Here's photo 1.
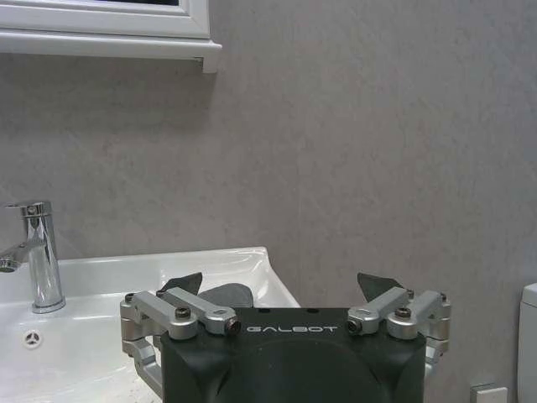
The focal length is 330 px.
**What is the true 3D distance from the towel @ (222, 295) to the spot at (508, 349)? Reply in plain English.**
Best guess: 84.1 centimetres.

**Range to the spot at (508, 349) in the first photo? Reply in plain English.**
Somewhere near 86.5 centimetres.

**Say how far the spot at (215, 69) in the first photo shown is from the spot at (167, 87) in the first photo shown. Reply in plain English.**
Somewhere around 10.4 centimetres.

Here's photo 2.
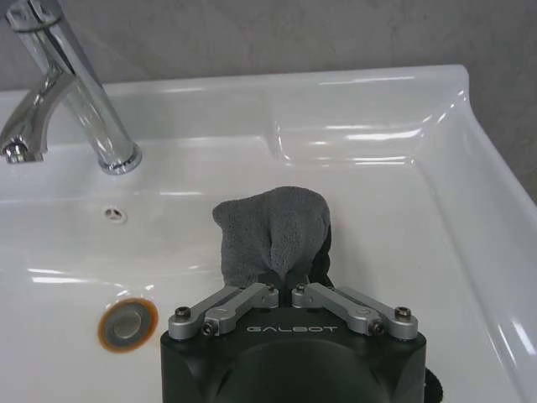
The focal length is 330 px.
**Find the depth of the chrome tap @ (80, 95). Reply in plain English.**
Looks like 31.3 centimetres.

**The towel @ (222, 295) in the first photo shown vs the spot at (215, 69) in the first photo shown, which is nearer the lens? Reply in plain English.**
The towel @ (222, 295) in the first photo shown is nearer.

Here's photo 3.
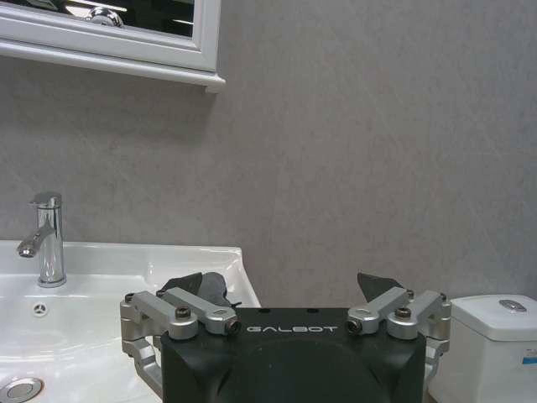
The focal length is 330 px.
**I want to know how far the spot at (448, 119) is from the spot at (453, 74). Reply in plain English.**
~12.2 centimetres

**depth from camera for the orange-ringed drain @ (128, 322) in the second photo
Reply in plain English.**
Roughly 40.0 centimetres.

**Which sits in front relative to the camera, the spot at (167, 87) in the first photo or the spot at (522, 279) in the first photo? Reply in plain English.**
Closer: the spot at (167, 87) in the first photo

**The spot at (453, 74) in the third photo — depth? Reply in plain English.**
Roughly 89.4 centimetres.

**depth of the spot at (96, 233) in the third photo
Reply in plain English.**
The spot at (96, 233) in the third photo sits about 74.7 centimetres away.

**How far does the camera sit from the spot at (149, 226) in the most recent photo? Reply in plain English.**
It's 77.3 centimetres away.

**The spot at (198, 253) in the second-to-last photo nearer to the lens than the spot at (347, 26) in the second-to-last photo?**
nope

